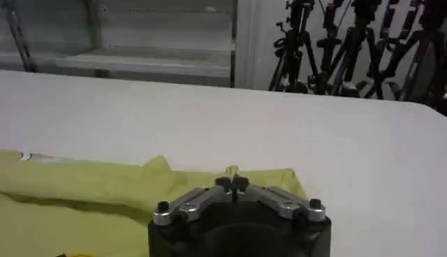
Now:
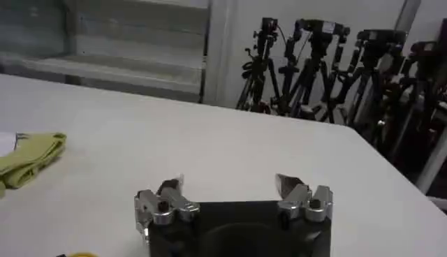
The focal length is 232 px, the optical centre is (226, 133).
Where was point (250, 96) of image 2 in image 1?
[284, 76]
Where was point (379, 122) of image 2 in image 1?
[445, 95]
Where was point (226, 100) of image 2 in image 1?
[257, 81]
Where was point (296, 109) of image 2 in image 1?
[337, 87]
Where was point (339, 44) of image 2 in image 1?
[389, 5]
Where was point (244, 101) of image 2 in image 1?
[278, 82]
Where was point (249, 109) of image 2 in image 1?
[284, 90]
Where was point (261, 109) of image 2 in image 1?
[297, 89]
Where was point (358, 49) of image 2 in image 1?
[414, 10]
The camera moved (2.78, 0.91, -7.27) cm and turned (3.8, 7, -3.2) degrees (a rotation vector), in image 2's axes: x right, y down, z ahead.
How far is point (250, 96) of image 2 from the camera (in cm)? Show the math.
Match in image 1: (284, 76)
Lens distortion: small
Without the rotation = (284, 76) rotated by (-3.8, -7, 3.2) degrees = (257, 96)
Shift in x = 257 − 250 = 7 px, too small to triangulate
Estimated depth ≈ 114.4 cm
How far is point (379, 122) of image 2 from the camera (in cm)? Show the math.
Match in image 1: (445, 95)
Lens distortion: small
Without the rotation = (445, 95) rotated by (-3.8, -7, 3.2) degrees = (397, 124)
Shift in x = 397 − 379 = 18 px
Pixels from centre = 397 − 226 = 171 px
Depth = (focal length × move right − pixels from centre × move ahead) / shift = (232 × 2.78 − 171 × (-7.27)) / 18 = (644.96 − (-1243.17)) / 18 = 1888.13 / 18 = 104.9 cm
